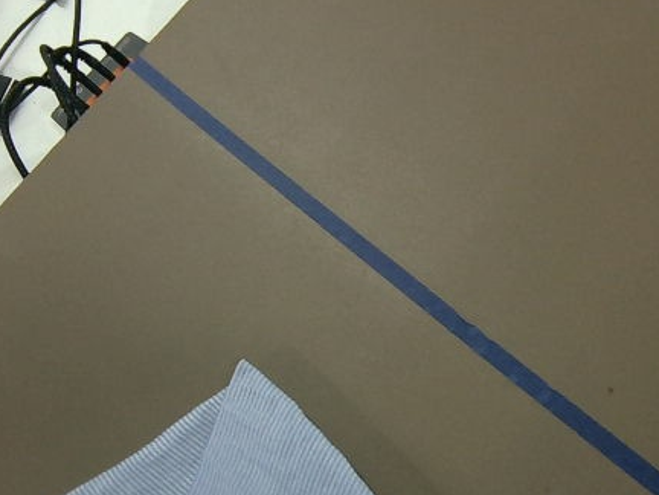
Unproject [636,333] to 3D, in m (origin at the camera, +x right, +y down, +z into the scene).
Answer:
(0.147, 0.041, 0.325)

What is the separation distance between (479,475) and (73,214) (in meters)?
0.280

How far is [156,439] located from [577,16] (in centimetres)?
32.5

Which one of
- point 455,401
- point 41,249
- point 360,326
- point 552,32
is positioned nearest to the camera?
point 455,401

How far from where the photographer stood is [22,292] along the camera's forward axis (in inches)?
16.83

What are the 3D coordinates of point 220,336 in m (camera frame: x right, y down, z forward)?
(-0.058, 0.048, 0.383)

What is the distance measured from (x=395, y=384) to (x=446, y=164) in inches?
4.81

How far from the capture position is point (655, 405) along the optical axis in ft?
1.025

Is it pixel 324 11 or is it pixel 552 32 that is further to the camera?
pixel 324 11

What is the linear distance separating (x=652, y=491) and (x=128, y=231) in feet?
1.019

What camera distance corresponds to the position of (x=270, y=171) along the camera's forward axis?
1.346 feet

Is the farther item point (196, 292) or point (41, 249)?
point (41, 249)

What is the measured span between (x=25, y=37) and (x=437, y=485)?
53.6 cm

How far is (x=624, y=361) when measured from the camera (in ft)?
1.058

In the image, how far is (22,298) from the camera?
0.426 meters

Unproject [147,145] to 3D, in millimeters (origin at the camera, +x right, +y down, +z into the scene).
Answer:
(-109, -61, 440)

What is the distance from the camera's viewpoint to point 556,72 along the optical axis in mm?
383

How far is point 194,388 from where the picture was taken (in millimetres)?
377

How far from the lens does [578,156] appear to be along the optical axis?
363mm

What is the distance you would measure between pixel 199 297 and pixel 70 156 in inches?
5.26

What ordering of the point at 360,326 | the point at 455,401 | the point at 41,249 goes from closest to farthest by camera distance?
1. the point at 455,401
2. the point at 360,326
3. the point at 41,249

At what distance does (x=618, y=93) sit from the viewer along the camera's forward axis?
369mm

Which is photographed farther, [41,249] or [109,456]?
[41,249]
